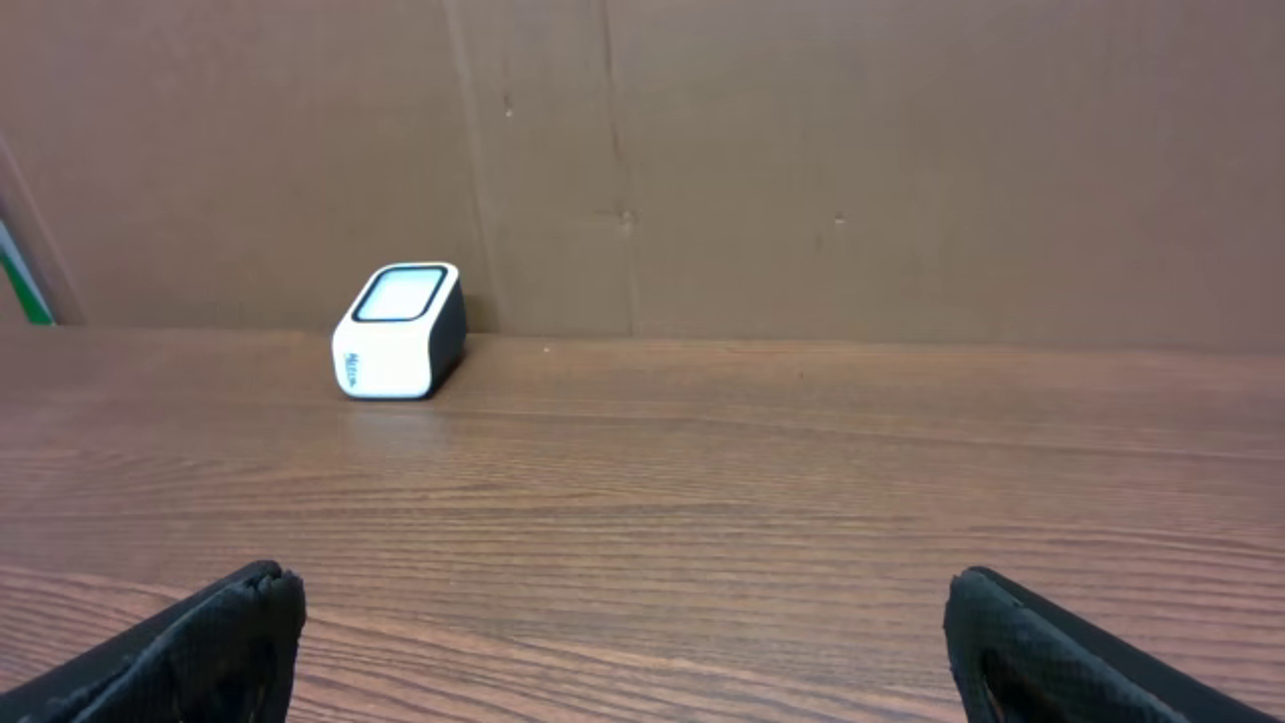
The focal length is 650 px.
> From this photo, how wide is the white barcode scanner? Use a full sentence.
To fit around the white barcode scanner, the fingers should spread 11.1 cm.
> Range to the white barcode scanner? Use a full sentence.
The picture puts the white barcode scanner at a depth of 55.0 cm.
